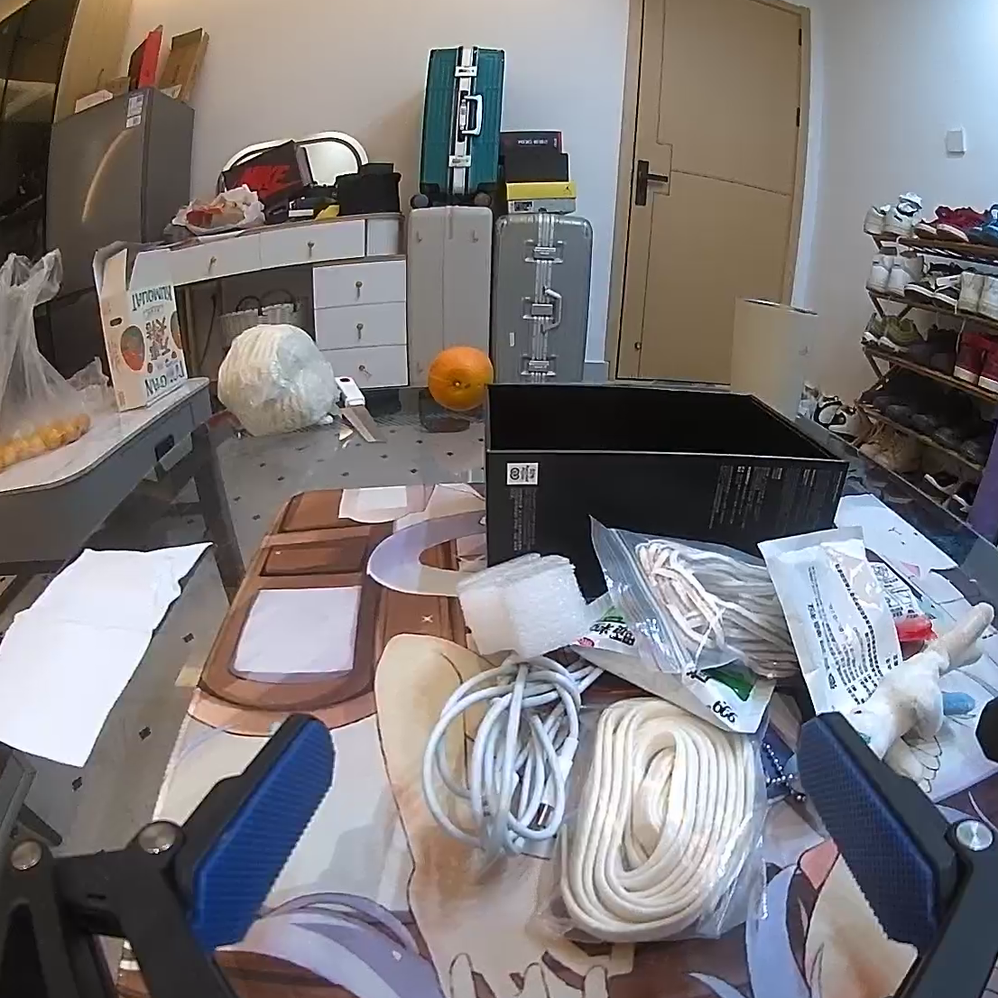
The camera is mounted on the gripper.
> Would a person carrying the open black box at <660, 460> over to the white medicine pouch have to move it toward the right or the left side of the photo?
Right.
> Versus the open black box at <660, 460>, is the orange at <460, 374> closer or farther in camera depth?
Farther.
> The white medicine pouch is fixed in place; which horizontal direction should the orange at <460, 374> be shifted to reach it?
Right.
